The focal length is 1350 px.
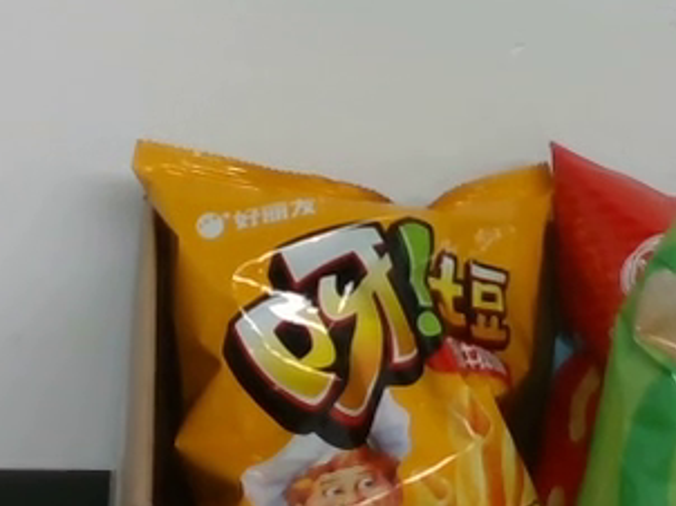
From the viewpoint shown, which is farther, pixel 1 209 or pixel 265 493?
pixel 1 209

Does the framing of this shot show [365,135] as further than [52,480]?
No

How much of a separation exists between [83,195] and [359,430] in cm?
17.1

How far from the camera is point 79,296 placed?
0.607 m

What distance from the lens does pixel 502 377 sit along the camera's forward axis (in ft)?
1.716

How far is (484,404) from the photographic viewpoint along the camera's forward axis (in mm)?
491

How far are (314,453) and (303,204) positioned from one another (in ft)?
0.317

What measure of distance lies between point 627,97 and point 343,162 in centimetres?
12.5

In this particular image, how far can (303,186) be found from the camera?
0.535 meters

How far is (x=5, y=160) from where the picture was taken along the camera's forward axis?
57.4cm

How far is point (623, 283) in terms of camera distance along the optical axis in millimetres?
529

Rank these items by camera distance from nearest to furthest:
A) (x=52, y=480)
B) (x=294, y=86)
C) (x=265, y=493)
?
1. (x=265, y=493)
2. (x=294, y=86)
3. (x=52, y=480)

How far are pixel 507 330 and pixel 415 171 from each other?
0.086 metres

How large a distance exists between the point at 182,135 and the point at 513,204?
141mm

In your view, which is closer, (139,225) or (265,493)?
(265,493)

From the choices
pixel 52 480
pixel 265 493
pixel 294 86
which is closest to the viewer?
pixel 265 493

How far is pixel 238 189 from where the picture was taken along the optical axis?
53.1 cm

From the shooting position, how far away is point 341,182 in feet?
1.920

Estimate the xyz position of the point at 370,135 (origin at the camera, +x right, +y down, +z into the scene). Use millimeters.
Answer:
(14, -50, 577)

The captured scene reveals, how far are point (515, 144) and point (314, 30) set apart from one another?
10.1 cm

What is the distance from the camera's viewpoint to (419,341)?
1.638ft

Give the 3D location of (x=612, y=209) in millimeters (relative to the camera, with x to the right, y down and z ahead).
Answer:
(110, -18, 539)

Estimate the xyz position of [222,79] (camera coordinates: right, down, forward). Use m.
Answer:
(-0.047, -0.071, 0.562)
